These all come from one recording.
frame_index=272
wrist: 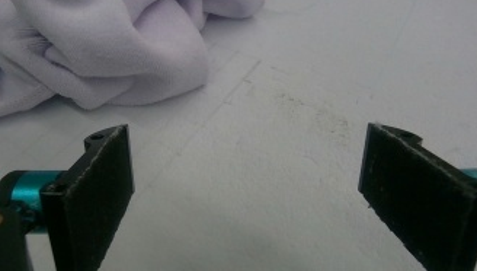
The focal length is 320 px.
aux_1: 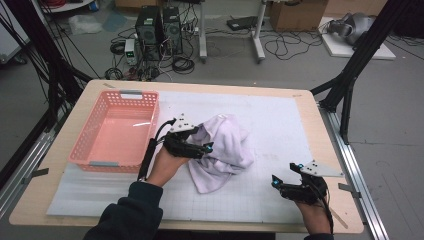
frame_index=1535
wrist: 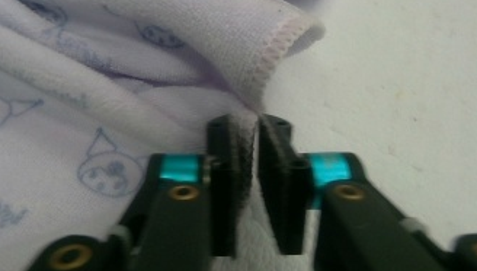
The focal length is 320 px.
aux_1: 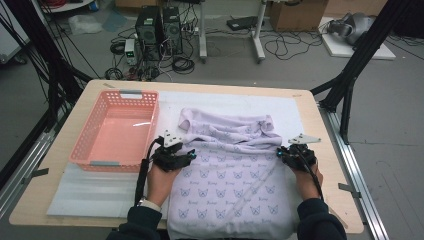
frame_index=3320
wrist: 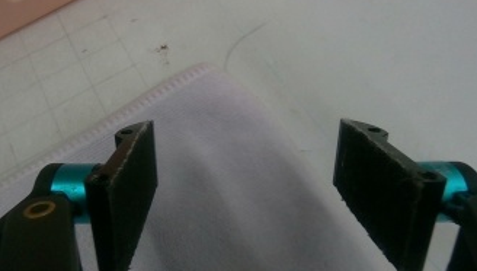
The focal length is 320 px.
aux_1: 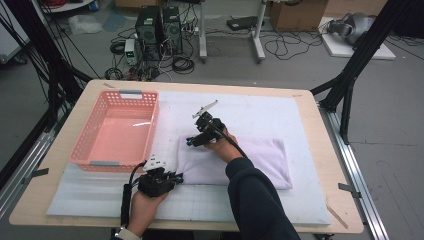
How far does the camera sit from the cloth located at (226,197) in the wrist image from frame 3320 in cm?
13.5 cm

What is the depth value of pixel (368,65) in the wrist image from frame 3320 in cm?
15.7 cm

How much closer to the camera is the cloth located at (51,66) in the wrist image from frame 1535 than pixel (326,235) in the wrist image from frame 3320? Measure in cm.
2.4 cm

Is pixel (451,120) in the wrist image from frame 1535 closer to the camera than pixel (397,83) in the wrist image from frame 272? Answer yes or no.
yes

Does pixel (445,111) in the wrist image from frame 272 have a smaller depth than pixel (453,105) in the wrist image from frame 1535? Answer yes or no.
no

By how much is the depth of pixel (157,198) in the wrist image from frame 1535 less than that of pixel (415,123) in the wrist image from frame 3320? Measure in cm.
8.0 cm

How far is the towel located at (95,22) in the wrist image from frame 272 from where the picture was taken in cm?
15.1 cm

